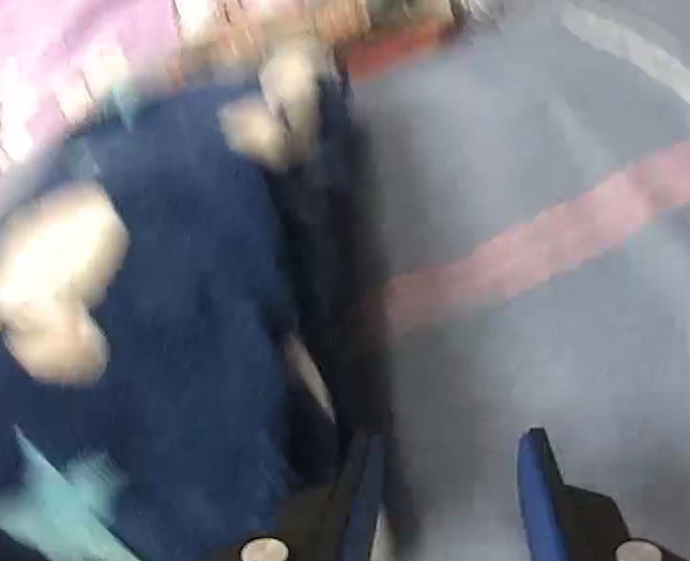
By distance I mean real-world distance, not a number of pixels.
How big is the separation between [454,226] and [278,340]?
0.10 meters

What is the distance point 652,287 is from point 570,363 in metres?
0.04

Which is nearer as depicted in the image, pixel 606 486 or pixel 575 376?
pixel 606 486

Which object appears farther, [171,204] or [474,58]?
[474,58]

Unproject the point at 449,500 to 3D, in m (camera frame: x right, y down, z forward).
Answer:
(0.029, 0.064, 0.159)

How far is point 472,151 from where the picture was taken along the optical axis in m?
0.26

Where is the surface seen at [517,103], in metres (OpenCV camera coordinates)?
(0.083, -0.088, 0.273)

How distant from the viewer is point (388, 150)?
0.970 ft

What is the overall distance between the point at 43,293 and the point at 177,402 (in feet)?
0.24

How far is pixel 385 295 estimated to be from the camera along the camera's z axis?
0.23 m

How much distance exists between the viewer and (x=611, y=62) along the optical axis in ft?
0.86

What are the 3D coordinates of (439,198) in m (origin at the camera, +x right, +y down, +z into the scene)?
(0.040, -0.036, 0.251)

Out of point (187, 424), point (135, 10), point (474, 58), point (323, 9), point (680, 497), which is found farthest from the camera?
point (135, 10)

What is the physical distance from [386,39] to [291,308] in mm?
270

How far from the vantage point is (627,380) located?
15.8 cm

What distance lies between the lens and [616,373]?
0.530ft

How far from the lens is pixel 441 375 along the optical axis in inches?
7.57

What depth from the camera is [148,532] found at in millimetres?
149

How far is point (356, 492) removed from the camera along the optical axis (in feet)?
0.31

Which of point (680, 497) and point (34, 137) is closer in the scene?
point (680, 497)

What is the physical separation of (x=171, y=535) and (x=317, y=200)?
14.3 cm

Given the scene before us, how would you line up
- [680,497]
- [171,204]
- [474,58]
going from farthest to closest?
1. [474,58]
2. [171,204]
3. [680,497]
